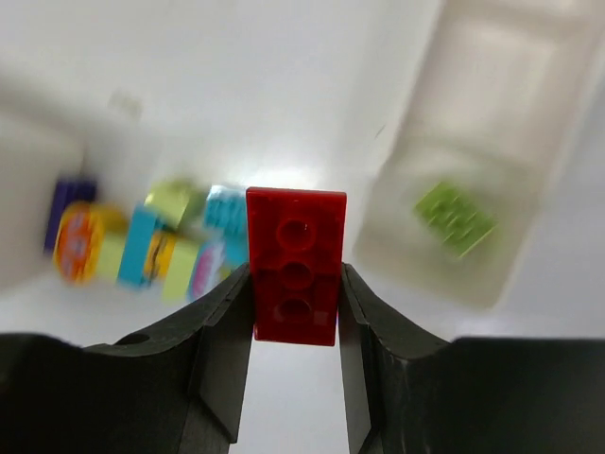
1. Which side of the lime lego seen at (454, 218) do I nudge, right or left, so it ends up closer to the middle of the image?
right
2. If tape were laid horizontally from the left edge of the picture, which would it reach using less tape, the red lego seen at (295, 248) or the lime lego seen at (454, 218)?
the red lego
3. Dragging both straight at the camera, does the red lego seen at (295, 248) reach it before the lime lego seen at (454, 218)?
yes
